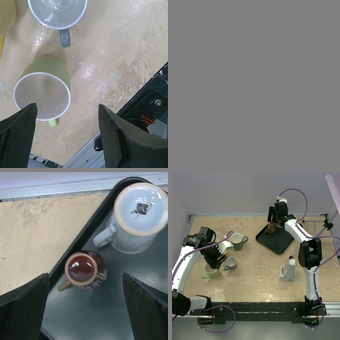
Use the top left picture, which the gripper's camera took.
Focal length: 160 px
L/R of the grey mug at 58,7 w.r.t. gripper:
Left
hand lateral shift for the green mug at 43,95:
Left 5 cm
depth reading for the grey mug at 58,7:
26 cm
